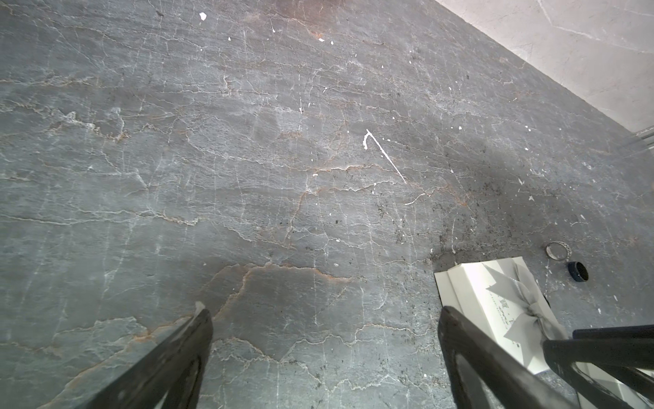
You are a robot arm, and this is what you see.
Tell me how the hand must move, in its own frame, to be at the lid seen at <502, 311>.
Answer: right 13.6 centimeters, then down 6.7 centimeters, then forward 5.7 centimeters
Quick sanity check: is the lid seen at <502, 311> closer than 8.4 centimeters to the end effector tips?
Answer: no
